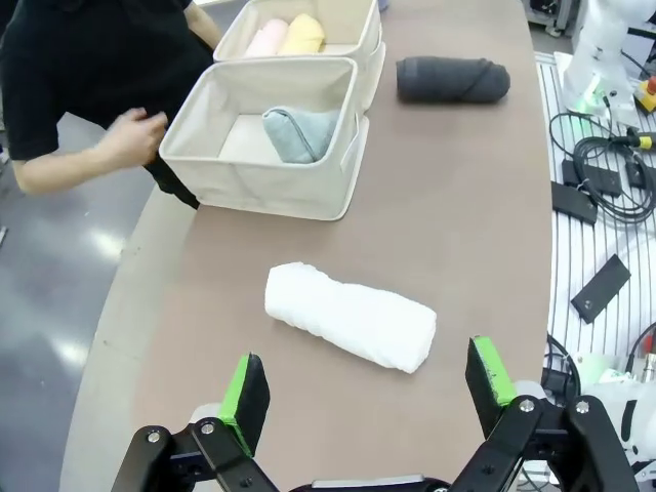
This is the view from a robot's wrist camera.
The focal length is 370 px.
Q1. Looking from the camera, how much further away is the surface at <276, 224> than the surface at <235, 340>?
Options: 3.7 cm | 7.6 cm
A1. 7.6 cm

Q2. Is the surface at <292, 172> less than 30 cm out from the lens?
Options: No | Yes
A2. No

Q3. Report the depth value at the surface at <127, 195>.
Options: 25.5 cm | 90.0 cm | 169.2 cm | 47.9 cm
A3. 169.2 cm

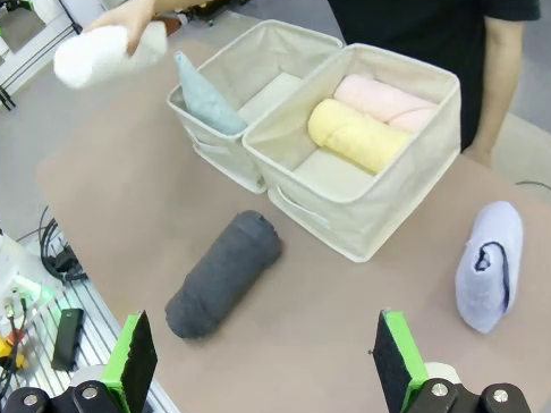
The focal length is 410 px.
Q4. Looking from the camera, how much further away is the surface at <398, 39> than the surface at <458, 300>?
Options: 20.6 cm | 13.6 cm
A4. 20.6 cm

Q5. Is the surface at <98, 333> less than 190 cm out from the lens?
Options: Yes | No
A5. Yes

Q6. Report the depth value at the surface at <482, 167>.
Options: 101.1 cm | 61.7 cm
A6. 61.7 cm

